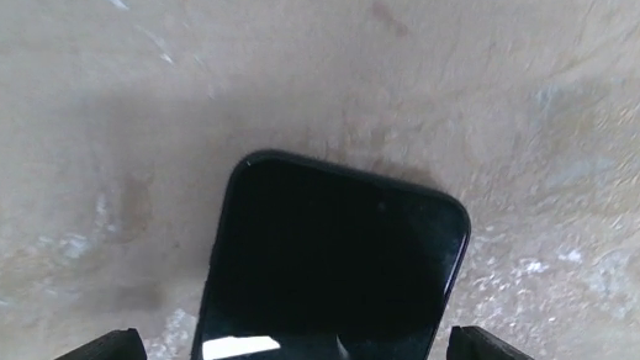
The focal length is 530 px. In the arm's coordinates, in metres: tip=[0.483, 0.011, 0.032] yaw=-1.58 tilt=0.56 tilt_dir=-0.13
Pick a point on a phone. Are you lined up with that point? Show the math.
Phone: at (340, 248)
Spot straight below the gripper: (296, 324)
Gap right in the image: about 0.013 m
Gap up in the image: about 0.024 m
Image right, in the arm's axes = (cos(yaw), sin(yaw)) = (cos(-1.58), sin(-1.58)) = (-0.009, -1.000)
Image up, in the arm's axes = (-sin(yaw), cos(yaw)) = (1.000, -0.009)
Move = gap right * image right + gap up * image up = 0.013 * (-0.009, -1.000) + 0.024 * (1.000, -0.009) = (0.024, -0.013) m
Goal = tip + move = (0.483, 0.011) + (0.024, -0.013) = (0.507, -0.002) m
Distance to move = sqrt(0.024^2 + (-0.013)^2) = 0.027 m
Lined up (within 0.02 m)? 0.027 >= 0.02, so no
